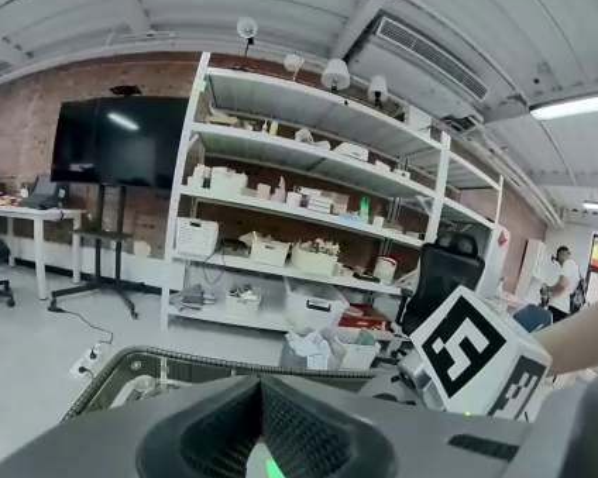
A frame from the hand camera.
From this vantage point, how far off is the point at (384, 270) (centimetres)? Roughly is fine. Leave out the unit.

176

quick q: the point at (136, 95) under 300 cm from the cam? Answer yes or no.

yes

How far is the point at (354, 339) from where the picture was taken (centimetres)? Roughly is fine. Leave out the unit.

156

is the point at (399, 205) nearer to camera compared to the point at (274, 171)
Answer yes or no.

no

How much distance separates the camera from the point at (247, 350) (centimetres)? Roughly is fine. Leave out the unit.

130

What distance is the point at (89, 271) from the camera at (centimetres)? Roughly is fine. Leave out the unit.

151

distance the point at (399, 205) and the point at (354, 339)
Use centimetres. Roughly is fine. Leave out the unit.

145

